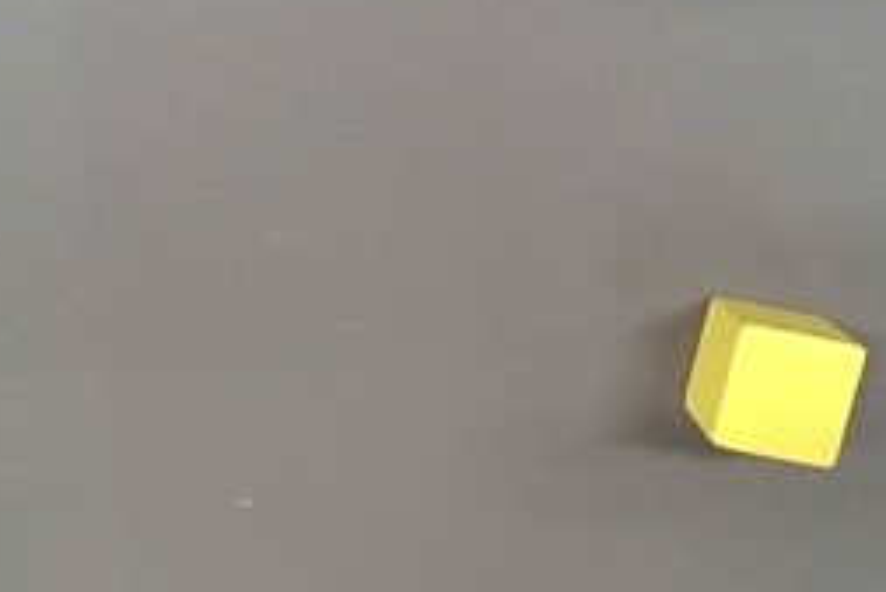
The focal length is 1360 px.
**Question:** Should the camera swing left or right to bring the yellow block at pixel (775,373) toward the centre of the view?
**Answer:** Right

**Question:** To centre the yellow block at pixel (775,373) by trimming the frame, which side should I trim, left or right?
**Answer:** Left

